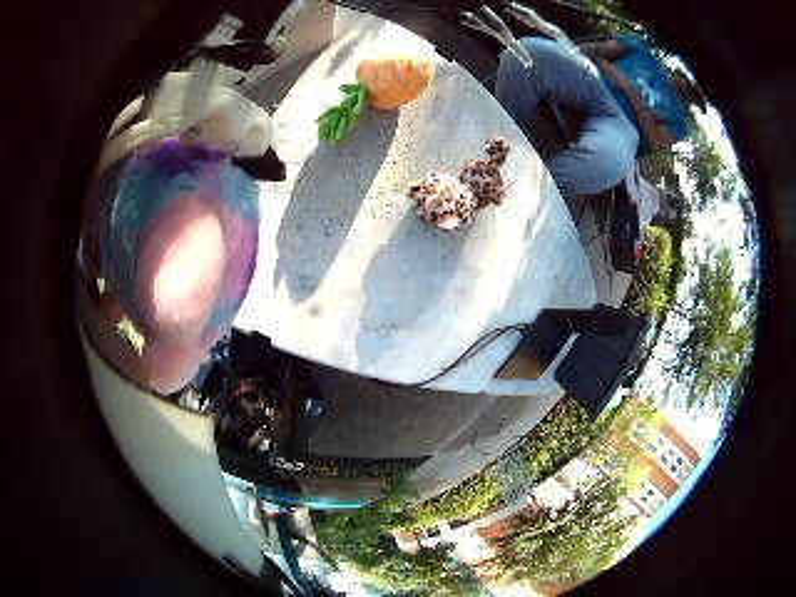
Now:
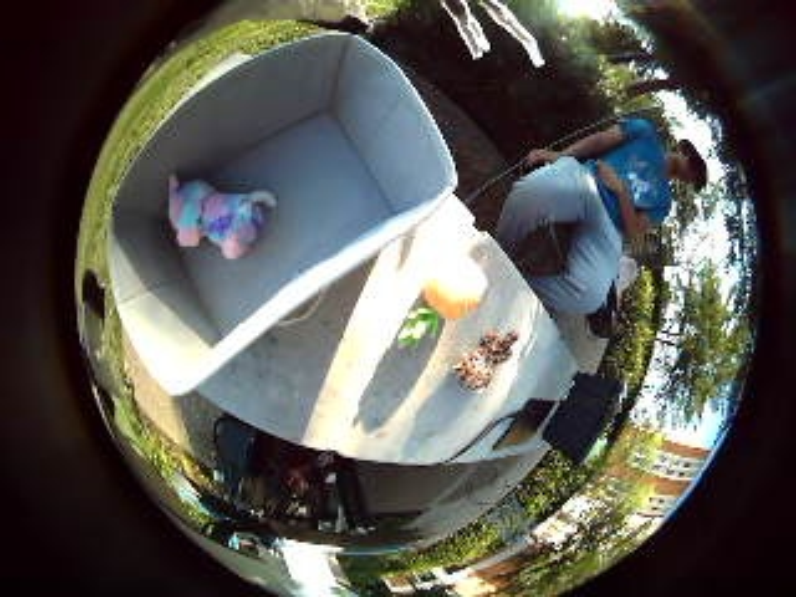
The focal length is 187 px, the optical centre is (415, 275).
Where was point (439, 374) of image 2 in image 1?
[392, 210]
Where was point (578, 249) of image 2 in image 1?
[590, 133]
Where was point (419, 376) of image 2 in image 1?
[359, 206]
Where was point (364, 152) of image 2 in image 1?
out of view
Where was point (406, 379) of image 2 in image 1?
[339, 206]
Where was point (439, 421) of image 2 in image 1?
[404, 302]
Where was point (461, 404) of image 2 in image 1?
[435, 278]
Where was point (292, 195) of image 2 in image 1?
out of view
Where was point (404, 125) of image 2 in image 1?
out of view
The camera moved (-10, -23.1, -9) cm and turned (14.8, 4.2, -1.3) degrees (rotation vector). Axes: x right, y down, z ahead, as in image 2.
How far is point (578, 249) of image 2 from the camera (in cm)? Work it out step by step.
Match in image 1: (590, 133)
Lens distortion: too large to triangulate
Estimated depth ≈ 57.2 cm
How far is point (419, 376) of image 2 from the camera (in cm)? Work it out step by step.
Match in image 1: (359, 206)
Lens distortion: too large to triangulate
Estimated depth ≈ 34.0 cm
